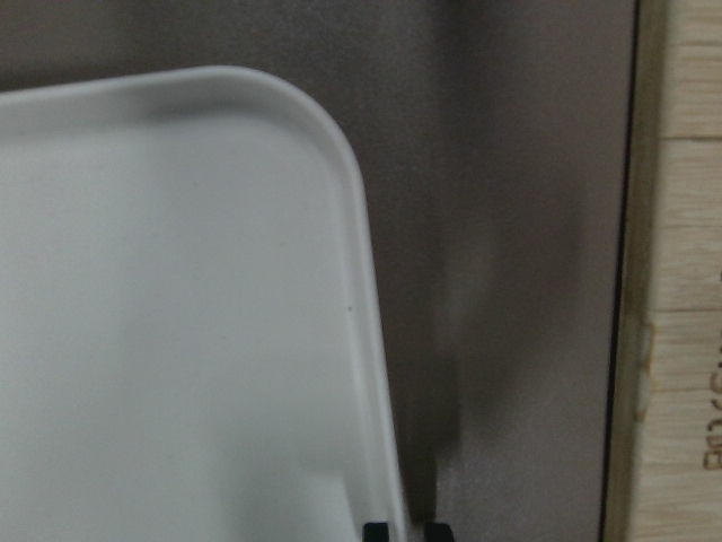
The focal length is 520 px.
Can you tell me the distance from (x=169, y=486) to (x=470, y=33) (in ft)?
0.512

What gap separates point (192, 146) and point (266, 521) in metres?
0.113

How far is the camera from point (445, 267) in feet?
0.497

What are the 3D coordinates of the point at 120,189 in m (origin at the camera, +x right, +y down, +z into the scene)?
(-0.066, -0.022, 0.143)

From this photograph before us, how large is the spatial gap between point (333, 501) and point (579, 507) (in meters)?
0.078

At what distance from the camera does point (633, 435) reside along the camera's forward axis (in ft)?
0.486

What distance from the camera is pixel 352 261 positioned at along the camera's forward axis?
0.148m

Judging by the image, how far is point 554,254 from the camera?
0.152 m

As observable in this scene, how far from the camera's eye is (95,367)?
0.149 metres

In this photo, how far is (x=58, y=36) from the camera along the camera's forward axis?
0.448ft

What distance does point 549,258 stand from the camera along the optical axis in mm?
153

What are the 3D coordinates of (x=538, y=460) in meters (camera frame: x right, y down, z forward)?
(0.055, 0.059, 0.162)

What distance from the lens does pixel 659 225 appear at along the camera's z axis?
0.136m

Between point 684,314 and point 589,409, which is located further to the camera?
point 589,409

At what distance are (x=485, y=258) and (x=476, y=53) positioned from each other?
5.7 cm

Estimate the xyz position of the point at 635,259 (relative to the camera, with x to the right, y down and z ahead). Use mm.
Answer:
(76, -3, 146)

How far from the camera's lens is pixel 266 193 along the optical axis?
5.72 inches

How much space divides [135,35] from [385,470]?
140mm
